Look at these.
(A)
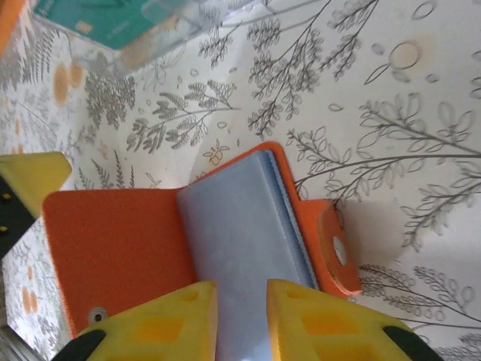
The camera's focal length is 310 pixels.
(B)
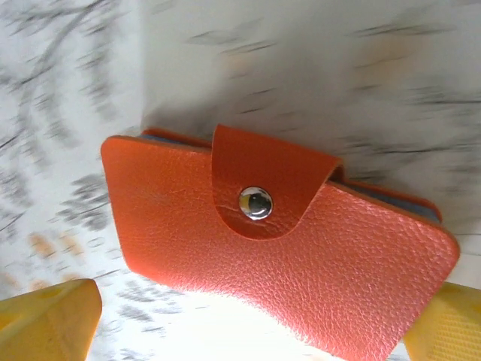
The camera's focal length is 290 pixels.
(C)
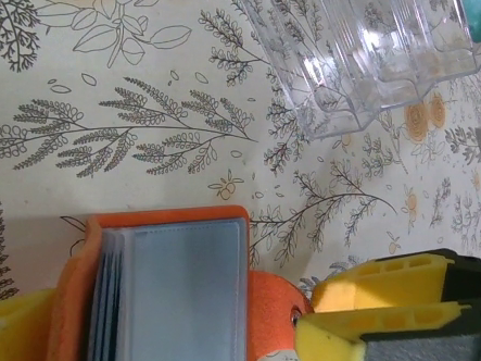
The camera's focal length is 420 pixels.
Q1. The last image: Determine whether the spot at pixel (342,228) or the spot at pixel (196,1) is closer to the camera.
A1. spot at pixel (196,1)

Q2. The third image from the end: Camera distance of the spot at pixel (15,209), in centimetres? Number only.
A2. 16.0

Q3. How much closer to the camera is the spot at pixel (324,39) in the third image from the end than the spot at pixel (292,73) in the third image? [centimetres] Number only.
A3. 9.7

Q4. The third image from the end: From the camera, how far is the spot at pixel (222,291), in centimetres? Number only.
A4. 15.3

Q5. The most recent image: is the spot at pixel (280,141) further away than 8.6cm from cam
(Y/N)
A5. Y

